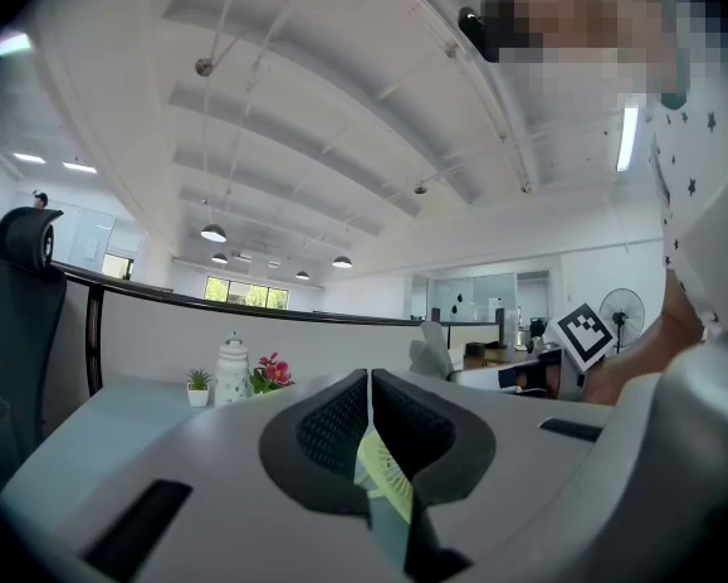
The camera depth at the white ribbed ceiling @ (x=340, y=107) is 1.91 meters.
Measured from the camera, the closer of the point at (x=379, y=307) and the point at (x=445, y=137) is the point at (x=445, y=137).
Straight-line distance, the point at (x=379, y=307) to the white ribbed ceiling @ (x=340, y=107): 4.60 meters.
